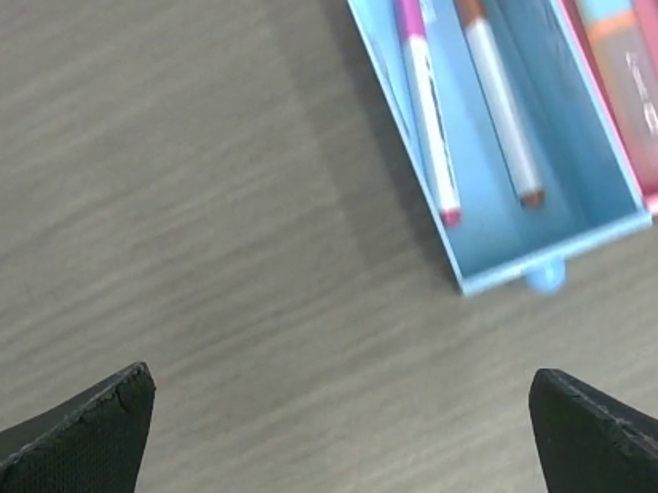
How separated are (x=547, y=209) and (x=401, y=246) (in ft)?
0.24

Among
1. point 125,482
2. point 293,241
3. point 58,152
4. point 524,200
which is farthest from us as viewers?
point 58,152

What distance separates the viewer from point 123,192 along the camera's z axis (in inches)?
13.26

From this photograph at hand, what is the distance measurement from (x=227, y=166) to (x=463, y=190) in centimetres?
12.1

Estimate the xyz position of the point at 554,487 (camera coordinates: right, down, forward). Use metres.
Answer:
(0.049, 0.052, 0.128)

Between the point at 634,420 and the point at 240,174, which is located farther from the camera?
the point at 240,174

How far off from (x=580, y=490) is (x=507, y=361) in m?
0.19

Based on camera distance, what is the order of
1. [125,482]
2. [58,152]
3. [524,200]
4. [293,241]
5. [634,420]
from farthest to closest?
[58,152]
[293,241]
[524,200]
[125,482]
[634,420]

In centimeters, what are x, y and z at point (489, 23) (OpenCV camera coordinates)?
(8.0, -11.0, 31.6)

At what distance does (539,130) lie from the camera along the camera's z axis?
30.5cm

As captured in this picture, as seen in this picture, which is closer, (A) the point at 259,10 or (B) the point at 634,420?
(B) the point at 634,420

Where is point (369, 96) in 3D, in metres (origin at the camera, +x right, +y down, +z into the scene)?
(0.021, -0.076, 0.326)

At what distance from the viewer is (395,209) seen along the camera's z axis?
316mm

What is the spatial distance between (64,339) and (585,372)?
0.870 ft

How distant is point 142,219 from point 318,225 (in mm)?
92

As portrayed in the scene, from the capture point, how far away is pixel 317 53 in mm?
332

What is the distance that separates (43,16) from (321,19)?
15.1cm

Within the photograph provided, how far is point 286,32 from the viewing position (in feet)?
1.10

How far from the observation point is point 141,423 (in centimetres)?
14.2

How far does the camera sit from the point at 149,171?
33.6cm

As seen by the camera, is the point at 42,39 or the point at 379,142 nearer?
the point at 379,142

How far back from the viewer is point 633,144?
0.946ft

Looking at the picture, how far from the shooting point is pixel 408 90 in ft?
1.05
